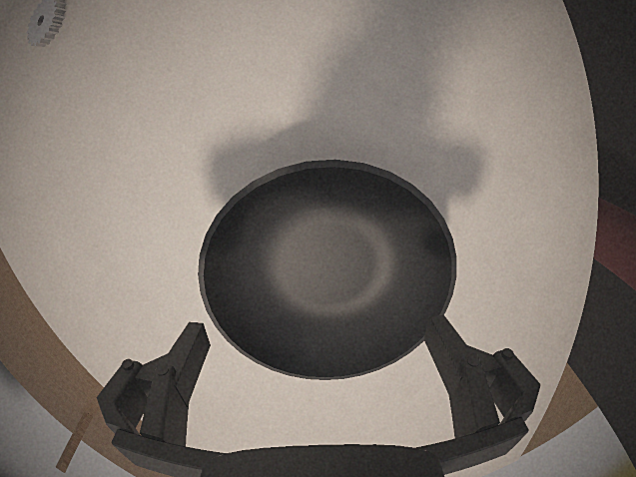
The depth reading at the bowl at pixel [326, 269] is sixteen centimetres.
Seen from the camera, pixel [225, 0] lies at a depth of ten centimetres.
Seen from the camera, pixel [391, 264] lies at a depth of sixteen centimetres.
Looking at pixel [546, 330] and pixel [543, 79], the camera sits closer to pixel [543, 79].
